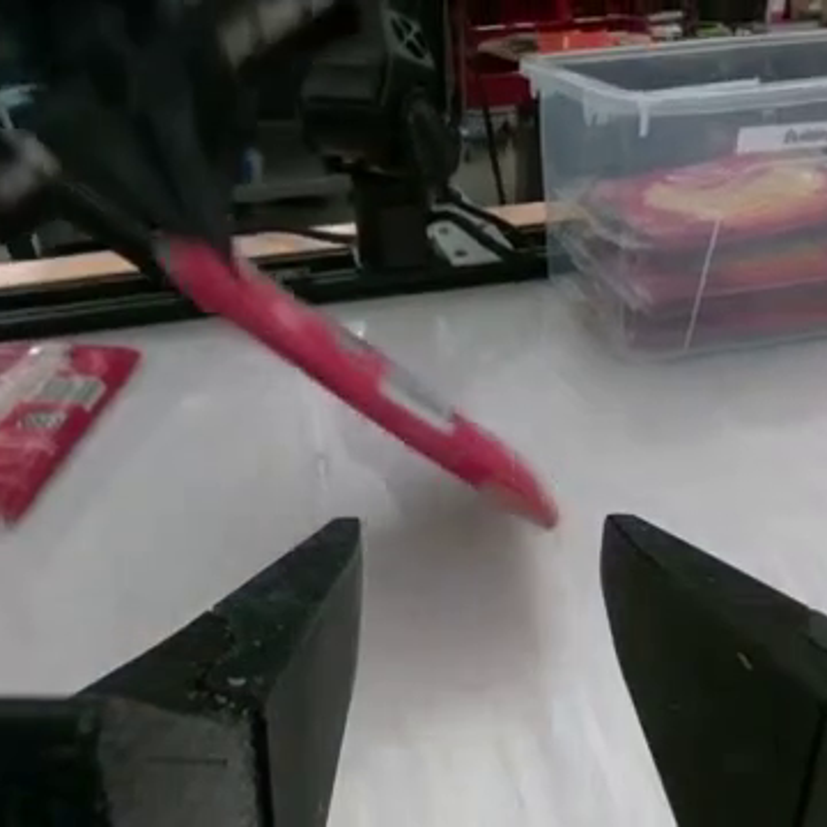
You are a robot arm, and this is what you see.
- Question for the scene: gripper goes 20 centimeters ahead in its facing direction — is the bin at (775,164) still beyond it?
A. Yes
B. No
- A
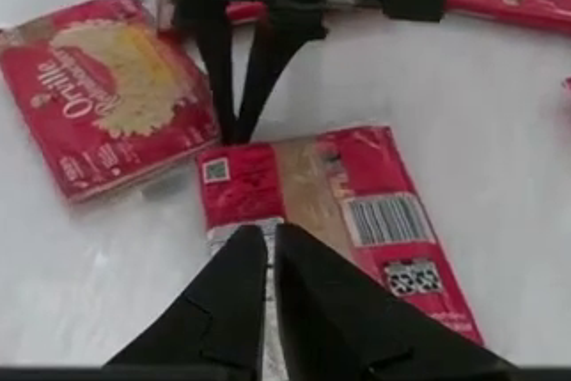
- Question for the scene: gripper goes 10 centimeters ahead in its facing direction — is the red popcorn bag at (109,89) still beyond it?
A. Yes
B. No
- A
